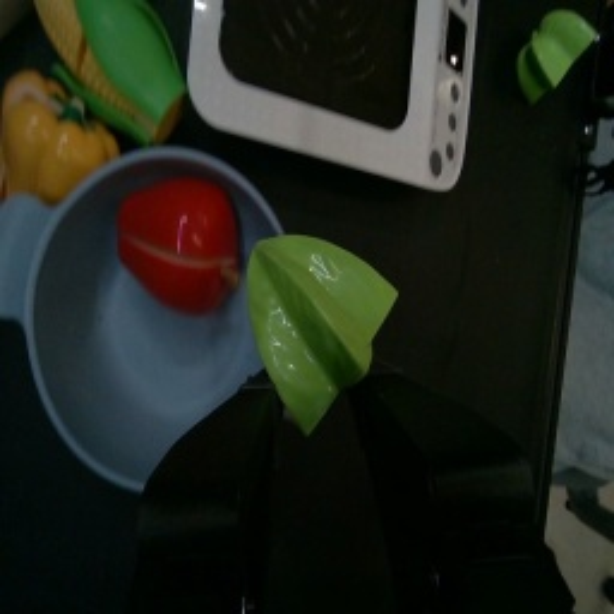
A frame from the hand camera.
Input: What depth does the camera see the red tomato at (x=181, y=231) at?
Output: ~19.9 centimetres
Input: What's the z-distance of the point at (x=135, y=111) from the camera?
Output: ~21.0 centimetres
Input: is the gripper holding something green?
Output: yes, it is
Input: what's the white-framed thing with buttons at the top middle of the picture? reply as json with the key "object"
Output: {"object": "toy cooktop"}
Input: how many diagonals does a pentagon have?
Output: a pentagon has five diagonals.
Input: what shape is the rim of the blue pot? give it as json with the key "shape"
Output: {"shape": "round"}
